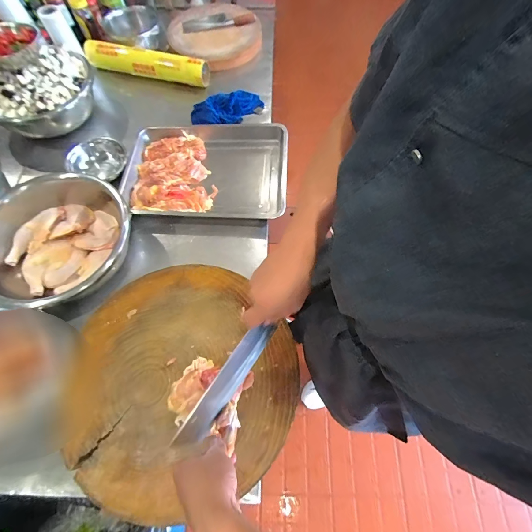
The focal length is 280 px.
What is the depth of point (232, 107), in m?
0.96
